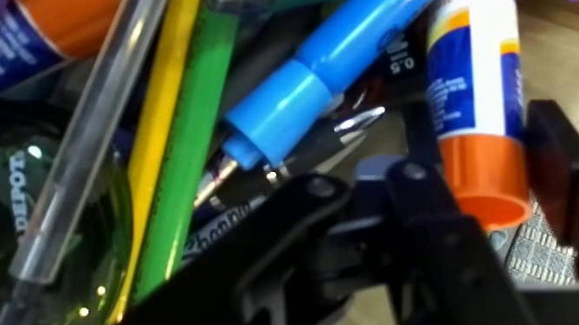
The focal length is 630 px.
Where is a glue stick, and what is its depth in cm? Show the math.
Location: (474, 76)
Edges: (428, 84), (520, 78)
Size in pixels = √((520 - 428)² + (84 - 78)²) = 92 px
Real size ≈ 2.4 cm
Distance from the camera = focal length × real size / size in pixels = 630 × 2.4 / 92 = 16.4 cm
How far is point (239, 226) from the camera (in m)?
0.11
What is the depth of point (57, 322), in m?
0.12
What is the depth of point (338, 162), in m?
0.18
